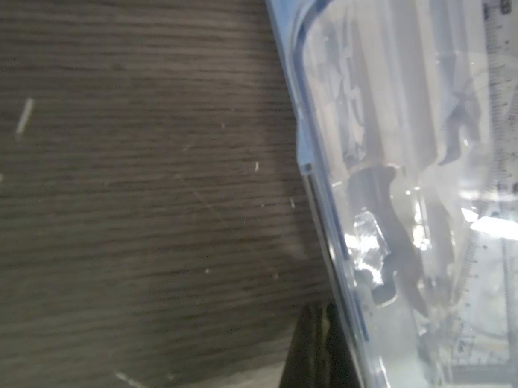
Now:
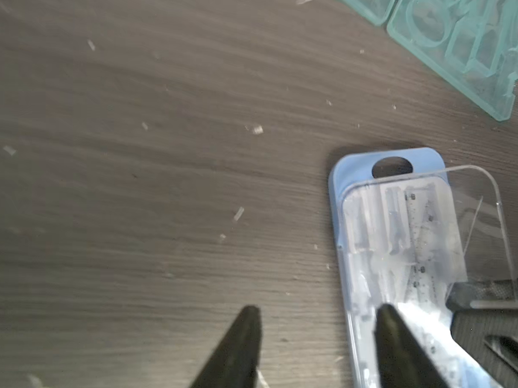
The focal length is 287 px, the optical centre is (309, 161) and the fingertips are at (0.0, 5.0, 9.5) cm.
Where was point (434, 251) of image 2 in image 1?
out of view
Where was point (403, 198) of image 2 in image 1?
[478, 12]
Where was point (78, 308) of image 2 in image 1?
out of view
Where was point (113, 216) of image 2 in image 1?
out of view
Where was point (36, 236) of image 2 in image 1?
out of view
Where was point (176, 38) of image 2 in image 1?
out of view
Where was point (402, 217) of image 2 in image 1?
[474, 65]
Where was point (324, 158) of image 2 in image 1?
out of view
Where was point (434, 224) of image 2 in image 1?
out of view
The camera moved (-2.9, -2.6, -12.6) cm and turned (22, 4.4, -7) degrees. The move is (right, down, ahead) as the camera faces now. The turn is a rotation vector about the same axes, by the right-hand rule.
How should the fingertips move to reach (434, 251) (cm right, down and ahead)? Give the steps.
In image 1: out of view, so can't triangulate
Depth: about 21.4 cm
Right of the camera: about 9.3 cm
Down from the camera: about 6.2 cm
Offset = (right, down, depth) - fingertips = (9.3, 6.2, 21.4) - (0.0, 5.0, 9.5) = (9.3, 1.2, 11.9) cm
Between the fingers? no
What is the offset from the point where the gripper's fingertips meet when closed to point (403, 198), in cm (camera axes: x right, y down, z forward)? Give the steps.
In image 1: (478, 12)
Lens distortion: small, but non-square pixels can throw off triangulation
Depth: about 21.3 cm
Right of the camera = (x - centre x) * depth / focal length = (403 - 309) * 21.3 / 287 = 7.0 cm
Down from the camera = (y - centre y) * depth / focal length = (198 - 161) * 21.3 / 287 = 2.7 cm
Offset = (right, down, depth) - fingertips = (7.0, 2.7, 21.3) - (0.0, 5.0, 9.5) = (7.0, -2.3, 11.8) cm
Between the fingers? no
